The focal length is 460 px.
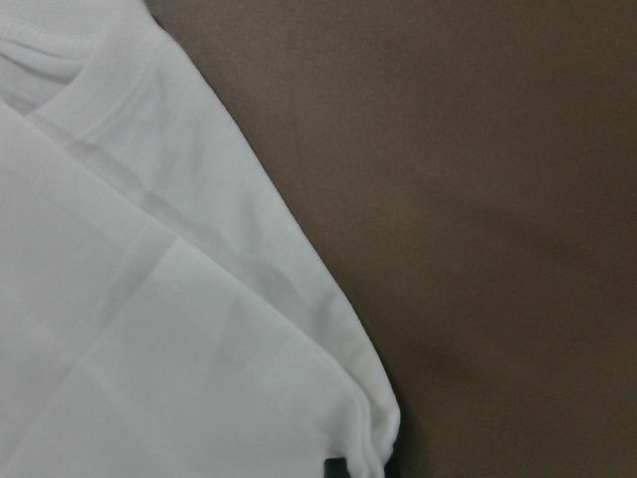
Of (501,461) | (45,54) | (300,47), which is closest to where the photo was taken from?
(501,461)

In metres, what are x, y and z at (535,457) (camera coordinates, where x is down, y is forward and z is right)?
(0.071, 0.149, 0.070)

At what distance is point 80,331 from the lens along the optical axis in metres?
0.185

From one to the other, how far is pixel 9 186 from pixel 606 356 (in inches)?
9.42

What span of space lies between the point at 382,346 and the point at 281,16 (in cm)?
13.1

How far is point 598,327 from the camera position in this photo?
14.7 cm

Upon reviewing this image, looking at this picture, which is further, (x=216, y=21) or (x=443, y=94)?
(x=216, y=21)

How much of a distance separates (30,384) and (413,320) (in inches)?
6.19

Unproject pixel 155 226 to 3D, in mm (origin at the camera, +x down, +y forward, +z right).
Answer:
(-4, 182, -65)

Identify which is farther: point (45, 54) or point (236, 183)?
point (45, 54)

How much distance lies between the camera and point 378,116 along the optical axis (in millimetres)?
168

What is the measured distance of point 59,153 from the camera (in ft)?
0.638

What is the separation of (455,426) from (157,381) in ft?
0.358

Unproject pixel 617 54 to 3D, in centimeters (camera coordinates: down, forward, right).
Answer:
(-6.1, 15.2, 9.9)

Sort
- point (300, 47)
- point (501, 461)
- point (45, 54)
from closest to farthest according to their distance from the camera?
point (501, 461) < point (300, 47) < point (45, 54)

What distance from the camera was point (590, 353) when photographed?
0.147m

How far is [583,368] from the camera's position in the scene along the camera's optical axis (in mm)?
148

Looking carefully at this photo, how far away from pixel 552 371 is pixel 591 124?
82mm

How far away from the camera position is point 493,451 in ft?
0.497

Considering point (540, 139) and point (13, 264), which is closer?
point (540, 139)

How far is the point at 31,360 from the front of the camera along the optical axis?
0.621ft

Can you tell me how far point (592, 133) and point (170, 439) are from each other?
0.601 ft

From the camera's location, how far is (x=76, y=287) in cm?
18.7
